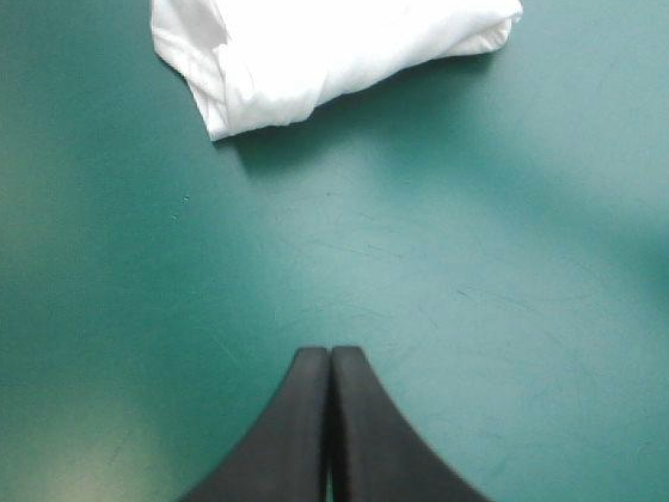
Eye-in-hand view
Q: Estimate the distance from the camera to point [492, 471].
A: From the lens, point [492, 471] is about 33.2 cm away.
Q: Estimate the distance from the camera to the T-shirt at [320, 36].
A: From the lens, the T-shirt at [320, 36] is about 35.1 cm away.
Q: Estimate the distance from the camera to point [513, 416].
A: From the lens, point [513, 416] is about 33.8 cm away.
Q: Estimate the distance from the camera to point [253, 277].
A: From the lens, point [253, 277] is about 35.7 cm away.
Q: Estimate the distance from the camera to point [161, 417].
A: From the lens, point [161, 417] is about 34.1 cm away.
